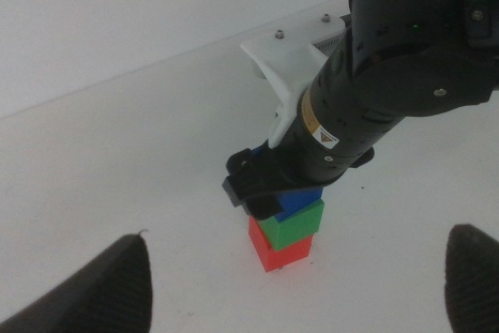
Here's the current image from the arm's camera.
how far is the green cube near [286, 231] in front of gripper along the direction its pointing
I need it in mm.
288 millimetres

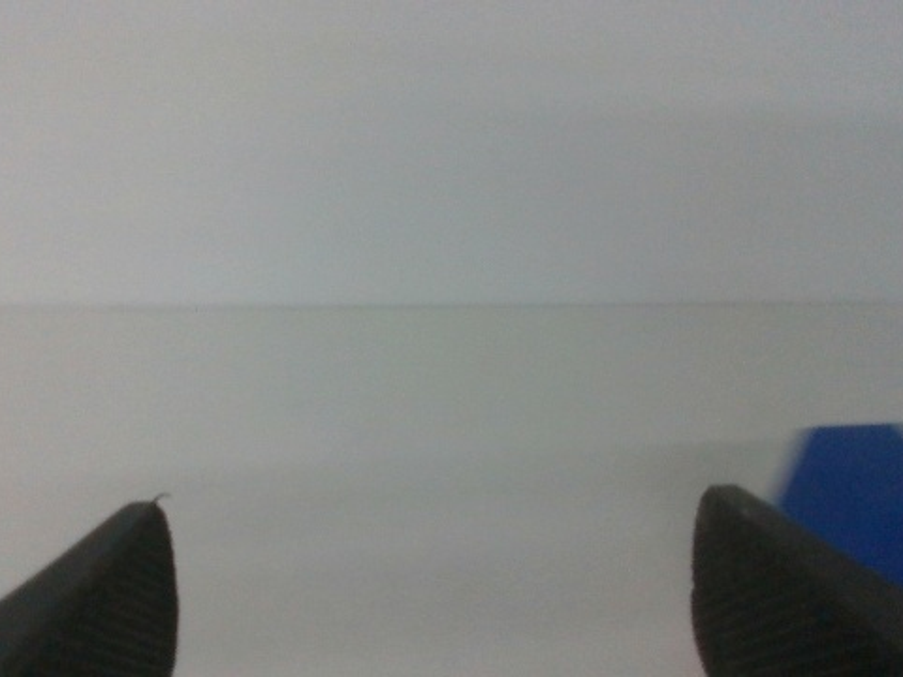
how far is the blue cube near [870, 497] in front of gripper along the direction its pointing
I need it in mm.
190 millimetres

